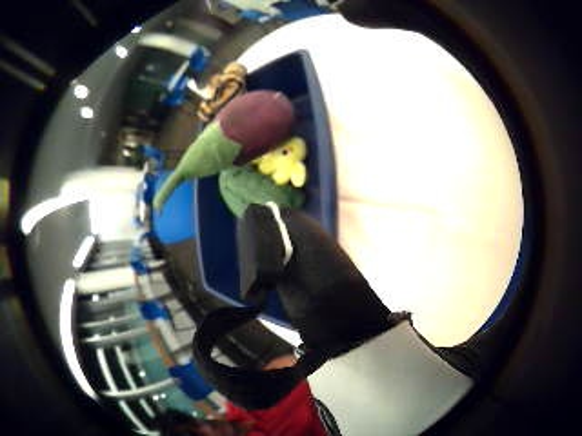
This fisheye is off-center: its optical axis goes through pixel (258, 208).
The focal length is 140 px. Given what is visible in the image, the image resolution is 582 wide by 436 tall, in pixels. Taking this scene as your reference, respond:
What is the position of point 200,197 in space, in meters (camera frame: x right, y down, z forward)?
(-0.113, -0.023, 0.265)

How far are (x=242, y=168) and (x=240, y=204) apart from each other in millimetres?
56

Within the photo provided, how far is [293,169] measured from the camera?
191mm

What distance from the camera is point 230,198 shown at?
218 millimetres

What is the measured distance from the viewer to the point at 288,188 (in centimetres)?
19.8

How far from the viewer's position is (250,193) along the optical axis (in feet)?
0.652

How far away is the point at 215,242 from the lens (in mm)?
278

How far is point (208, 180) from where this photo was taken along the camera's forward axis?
0.909 ft

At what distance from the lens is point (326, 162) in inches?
4.86

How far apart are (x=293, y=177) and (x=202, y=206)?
0.592 ft

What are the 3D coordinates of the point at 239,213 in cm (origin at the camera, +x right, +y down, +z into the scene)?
(-2.9, 0.7, 21.1)

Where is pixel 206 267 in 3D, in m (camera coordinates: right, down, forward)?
(-0.104, 0.118, 0.258)

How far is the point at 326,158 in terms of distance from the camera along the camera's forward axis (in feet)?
0.405

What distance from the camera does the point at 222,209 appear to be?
296mm
